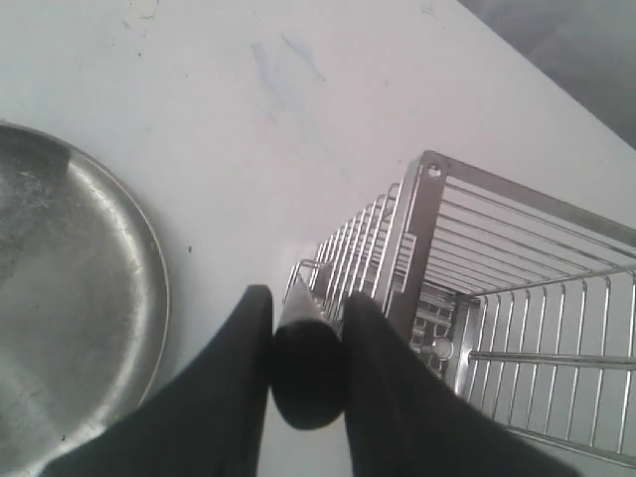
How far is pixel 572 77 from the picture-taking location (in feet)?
1.749

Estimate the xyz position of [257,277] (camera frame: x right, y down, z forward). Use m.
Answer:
(-0.045, 0.046, 0.376)

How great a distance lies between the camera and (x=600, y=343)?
0.427 metres

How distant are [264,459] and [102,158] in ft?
0.816

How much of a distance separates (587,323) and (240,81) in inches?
14.34

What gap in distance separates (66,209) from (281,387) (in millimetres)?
309

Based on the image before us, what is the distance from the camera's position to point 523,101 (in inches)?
18.86

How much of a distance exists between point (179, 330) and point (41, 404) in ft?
0.311

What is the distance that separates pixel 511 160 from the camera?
45.8cm

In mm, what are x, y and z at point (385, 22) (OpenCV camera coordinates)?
(64, -185, 464)

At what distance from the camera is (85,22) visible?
39.6 centimetres

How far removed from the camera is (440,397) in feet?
0.236

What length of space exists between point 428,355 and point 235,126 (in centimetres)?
24.0

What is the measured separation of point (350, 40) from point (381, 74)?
0.042 meters

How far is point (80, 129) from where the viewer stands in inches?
14.71

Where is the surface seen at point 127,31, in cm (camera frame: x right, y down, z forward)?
(-15.4, -15.2, 40.2)

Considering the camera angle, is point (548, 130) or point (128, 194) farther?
point (548, 130)

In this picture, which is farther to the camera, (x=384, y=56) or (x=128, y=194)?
(x=384, y=56)

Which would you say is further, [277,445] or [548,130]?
[548,130]

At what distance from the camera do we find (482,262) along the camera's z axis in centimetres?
42.5

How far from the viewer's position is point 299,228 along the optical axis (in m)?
0.393
